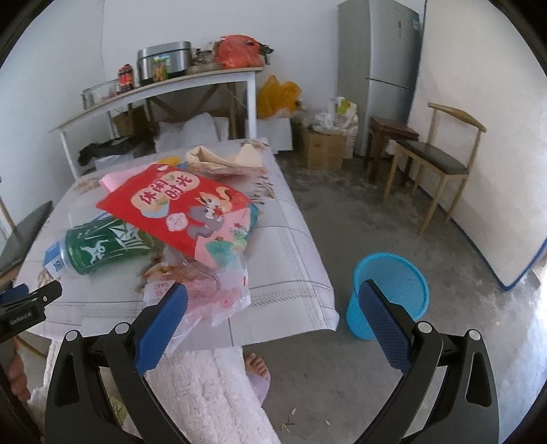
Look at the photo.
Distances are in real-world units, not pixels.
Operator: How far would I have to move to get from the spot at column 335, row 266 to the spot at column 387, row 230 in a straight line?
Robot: about 41.0 centimetres
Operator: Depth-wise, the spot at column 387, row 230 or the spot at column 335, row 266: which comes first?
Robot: the spot at column 335, row 266
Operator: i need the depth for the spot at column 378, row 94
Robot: about 131.9 centimetres
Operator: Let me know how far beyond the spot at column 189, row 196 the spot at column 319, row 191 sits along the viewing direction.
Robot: about 104.3 centimetres
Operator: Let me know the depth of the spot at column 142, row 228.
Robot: about 19.8 centimetres
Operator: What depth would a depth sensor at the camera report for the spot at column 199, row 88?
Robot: about 164.5 centimetres
